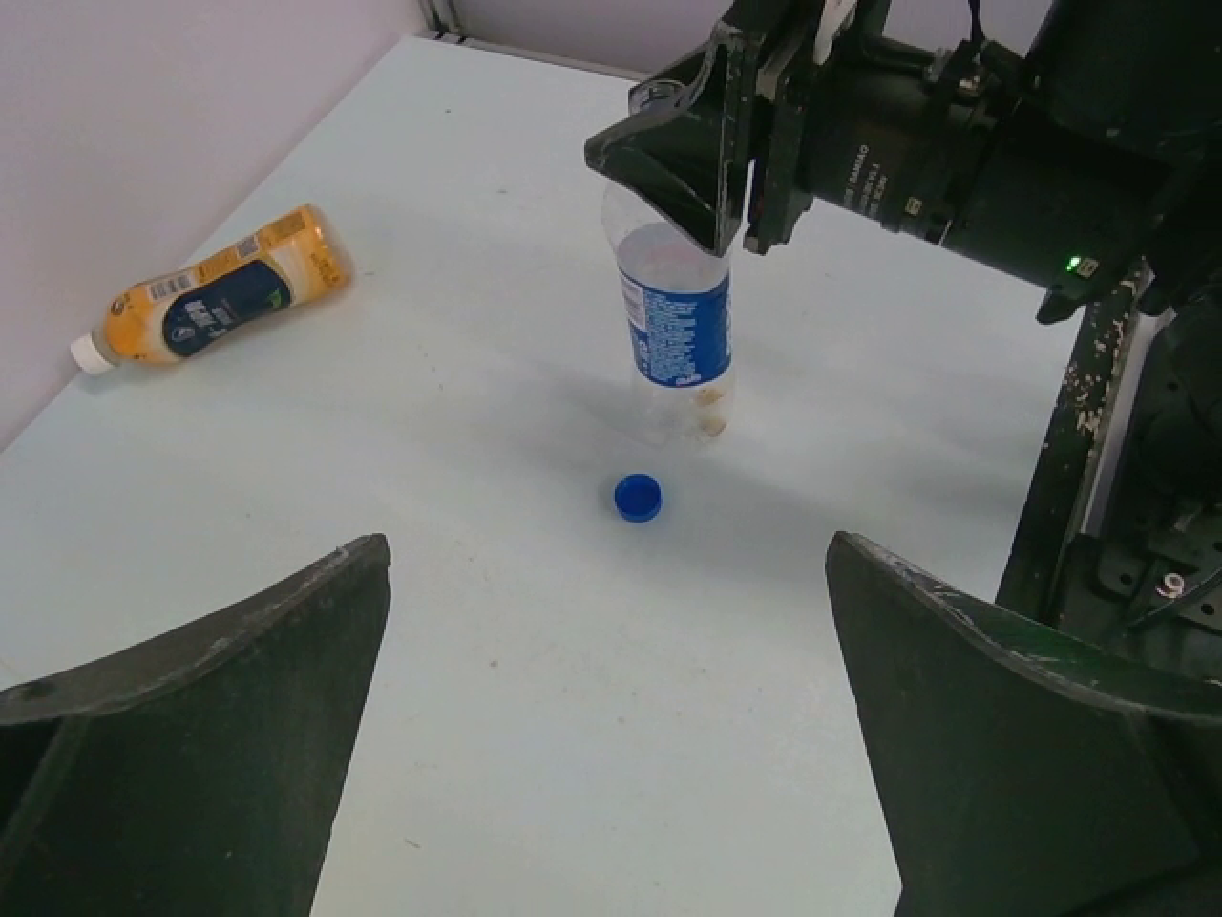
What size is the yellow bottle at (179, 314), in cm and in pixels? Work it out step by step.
Real size ≈ 21.8 cm
Opposite edges: (79, 363), (337, 239)
Apparent size = sqrt((337 - 79)^2 + (363 - 239)^2) = 286 px
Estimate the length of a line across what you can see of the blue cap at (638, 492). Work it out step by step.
Real size ≈ 3.1 cm
Opposite edges: (638, 474), (638, 522)
Apparent size = 522 - 474 = 48 px
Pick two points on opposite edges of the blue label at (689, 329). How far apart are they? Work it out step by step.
Real size ≈ 5.5 cm
Opposite edges: (630, 331), (727, 328)
Apparent size = sqrt((727 - 630)^2 + (331 - 328)^2) = 97 px
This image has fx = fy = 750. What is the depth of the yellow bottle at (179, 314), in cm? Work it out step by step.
Depth = focal length * real size / apparent size = 750 * 21.8 / 286 = 57.2 cm
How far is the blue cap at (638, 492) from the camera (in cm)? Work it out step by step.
Depth = focal length * real size / apparent size = 750 * 3.1 / 48 = 48.4 cm
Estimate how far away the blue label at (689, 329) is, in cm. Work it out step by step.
Depth = focal length * real size / apparent size = 750 * 5.5 / 97 = 42.5 cm
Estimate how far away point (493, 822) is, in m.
0.407
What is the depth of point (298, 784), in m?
0.108
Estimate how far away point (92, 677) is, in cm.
8.2
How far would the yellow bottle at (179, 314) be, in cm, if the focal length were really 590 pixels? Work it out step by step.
Depth = focal length * real size / apparent size = 590 * 21.8 / 286 = 45.0 cm
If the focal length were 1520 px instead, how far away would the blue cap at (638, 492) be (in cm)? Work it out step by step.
Depth = focal length * real size / apparent size = 1520 * 3.1 / 48 = 98.2 cm
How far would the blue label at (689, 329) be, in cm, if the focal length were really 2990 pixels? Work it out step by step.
Depth = focal length * real size / apparent size = 2990 * 5.5 / 97 = 169.5 cm
